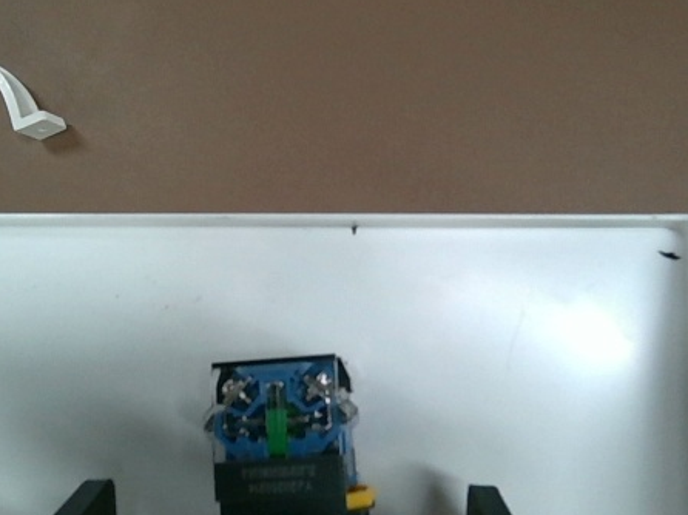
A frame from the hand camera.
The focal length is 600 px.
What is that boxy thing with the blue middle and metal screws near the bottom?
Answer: It looks like a small electrical component, perhaps a switch contact block with screw terminals.
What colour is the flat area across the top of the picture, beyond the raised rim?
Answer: It is brown.
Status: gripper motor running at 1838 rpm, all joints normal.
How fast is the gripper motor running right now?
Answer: The gripper motor is running at 1838 rpm.
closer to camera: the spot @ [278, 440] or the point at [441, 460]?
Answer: the spot @ [278, 440]
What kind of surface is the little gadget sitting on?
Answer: A smooth, shiny white surface
